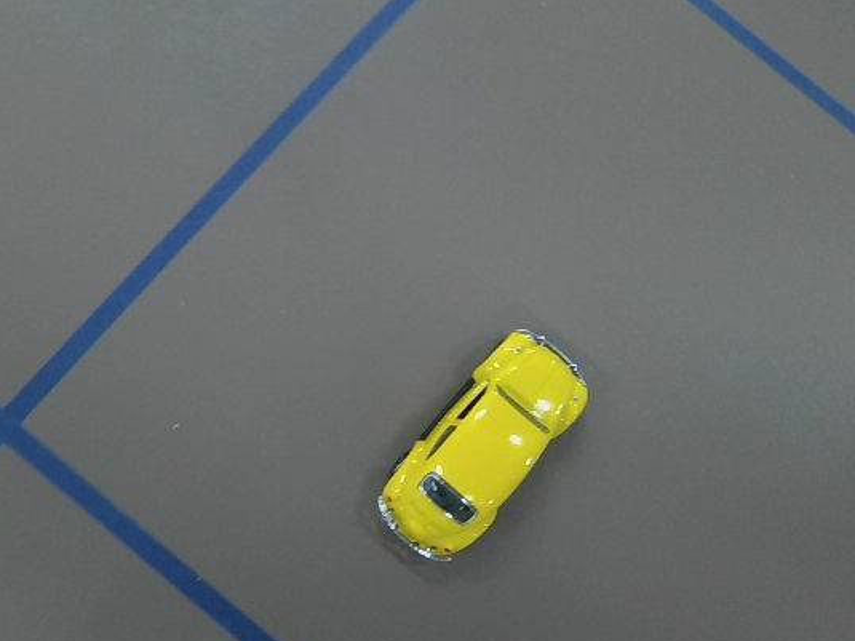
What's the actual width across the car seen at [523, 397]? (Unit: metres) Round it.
I'd say 0.05 metres.

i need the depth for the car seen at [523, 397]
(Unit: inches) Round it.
I'd say 13 inches.

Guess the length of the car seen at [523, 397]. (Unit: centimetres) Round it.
11 centimetres end to end.

